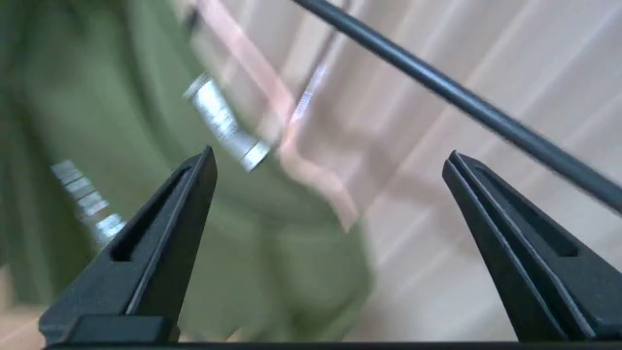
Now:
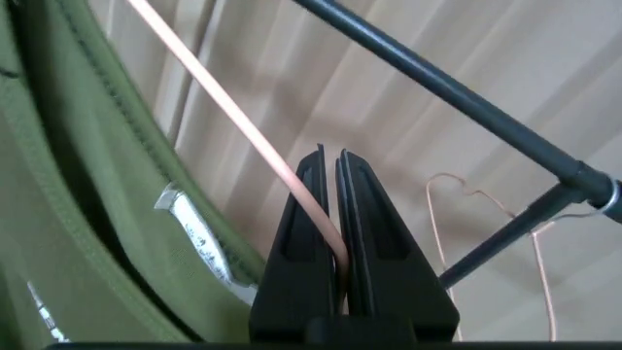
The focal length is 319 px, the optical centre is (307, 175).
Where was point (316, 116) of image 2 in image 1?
[401, 173]
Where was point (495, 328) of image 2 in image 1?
out of view
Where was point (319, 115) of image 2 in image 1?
[404, 173]
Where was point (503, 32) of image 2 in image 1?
out of view
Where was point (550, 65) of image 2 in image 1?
out of view
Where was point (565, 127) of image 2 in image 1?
out of view
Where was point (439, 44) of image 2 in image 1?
[543, 119]
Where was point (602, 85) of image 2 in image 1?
out of view
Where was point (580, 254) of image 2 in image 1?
out of view
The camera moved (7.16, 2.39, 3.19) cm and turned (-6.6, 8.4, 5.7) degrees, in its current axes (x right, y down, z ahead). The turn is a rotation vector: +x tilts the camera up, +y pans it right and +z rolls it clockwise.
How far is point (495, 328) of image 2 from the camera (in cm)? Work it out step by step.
In image 1: out of view, so can't triangulate
Estimated depth ~ 84.0 cm
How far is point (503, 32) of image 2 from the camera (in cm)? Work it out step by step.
In image 1: out of view, so can't triangulate
Estimated depth ~ 43.9 cm
